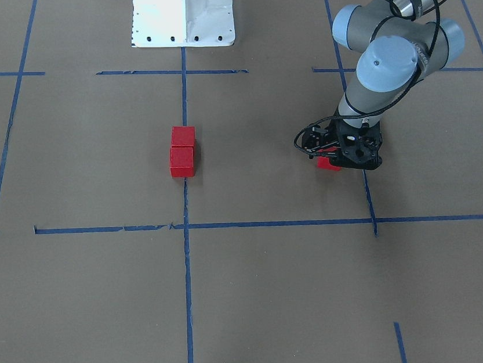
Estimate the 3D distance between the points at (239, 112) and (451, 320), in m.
0.62
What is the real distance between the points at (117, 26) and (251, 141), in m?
0.48
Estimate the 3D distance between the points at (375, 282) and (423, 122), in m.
0.42
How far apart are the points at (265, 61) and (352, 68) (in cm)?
22.4
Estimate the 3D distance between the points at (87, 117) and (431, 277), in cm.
82.1
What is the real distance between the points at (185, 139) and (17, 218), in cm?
38.4
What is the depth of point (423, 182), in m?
0.90
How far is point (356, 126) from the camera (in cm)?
69.4
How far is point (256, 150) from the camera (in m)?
0.92
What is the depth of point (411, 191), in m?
0.89
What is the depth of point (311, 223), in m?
0.85
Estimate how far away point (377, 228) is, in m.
0.85
